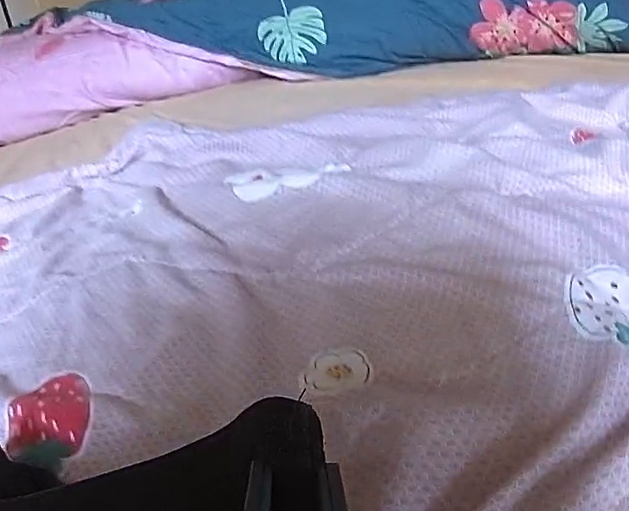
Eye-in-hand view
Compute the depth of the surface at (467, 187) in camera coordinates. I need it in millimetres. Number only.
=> 355
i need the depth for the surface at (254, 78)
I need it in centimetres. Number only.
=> 86.8
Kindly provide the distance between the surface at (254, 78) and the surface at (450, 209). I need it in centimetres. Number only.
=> 62.7
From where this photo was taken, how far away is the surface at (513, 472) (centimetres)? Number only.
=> 17.0
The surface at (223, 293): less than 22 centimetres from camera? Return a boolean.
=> false
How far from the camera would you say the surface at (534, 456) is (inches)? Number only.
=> 6.8
